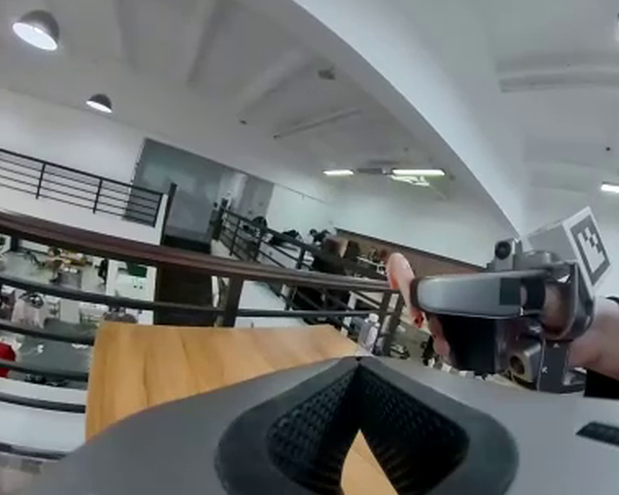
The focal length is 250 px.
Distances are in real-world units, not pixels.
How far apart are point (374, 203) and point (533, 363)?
5.483 m

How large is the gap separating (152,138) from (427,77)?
5283 mm

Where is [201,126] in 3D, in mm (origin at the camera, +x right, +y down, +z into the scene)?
(-2344, -2495, 4893)

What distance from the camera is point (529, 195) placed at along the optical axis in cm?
288.3

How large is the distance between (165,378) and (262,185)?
19.057ft

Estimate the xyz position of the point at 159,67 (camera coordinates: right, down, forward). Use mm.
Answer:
(-2881, -3173, 3736)

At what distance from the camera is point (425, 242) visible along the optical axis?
4.365 meters

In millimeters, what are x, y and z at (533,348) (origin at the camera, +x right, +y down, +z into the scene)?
(159, 78, 129)

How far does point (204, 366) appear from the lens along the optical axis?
642mm

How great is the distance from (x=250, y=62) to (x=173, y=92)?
7.152 feet

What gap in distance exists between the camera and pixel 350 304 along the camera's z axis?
7.003 ft

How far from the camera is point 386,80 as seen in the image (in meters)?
1.007

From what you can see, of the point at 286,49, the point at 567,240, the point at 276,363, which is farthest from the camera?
the point at 286,49

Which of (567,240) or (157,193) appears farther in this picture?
(157,193)

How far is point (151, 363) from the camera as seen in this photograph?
1.920ft

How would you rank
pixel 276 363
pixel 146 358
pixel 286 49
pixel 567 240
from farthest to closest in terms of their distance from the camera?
pixel 286 49 > pixel 276 363 > pixel 146 358 > pixel 567 240

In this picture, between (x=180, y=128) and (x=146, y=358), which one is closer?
(x=146, y=358)

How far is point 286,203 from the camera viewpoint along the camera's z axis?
237.11 inches

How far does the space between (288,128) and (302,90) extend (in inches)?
54.35

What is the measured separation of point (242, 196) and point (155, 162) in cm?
203.1

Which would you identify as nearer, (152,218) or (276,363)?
(276,363)

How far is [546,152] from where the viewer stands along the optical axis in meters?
2.139

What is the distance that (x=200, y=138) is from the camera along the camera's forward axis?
16.262 feet
